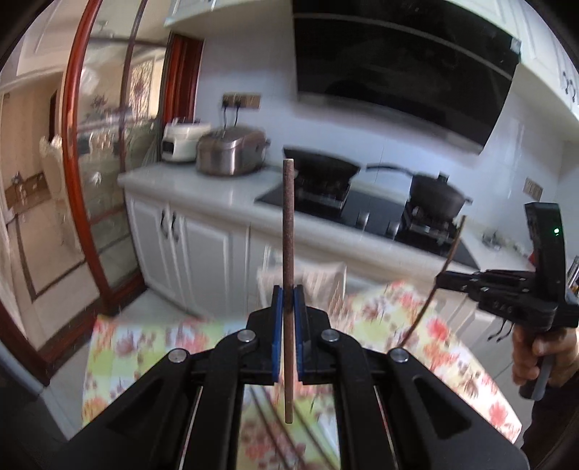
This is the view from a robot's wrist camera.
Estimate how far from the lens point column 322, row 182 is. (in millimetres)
That's 777 mm.
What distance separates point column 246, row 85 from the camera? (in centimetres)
101.6 cm from the camera.
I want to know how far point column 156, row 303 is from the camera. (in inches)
46.4 in from the camera.
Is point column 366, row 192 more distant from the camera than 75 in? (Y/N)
N
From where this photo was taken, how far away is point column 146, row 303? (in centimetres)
About 115.6 cm.
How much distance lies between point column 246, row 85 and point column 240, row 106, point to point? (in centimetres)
That's roughly 13.0 cm.
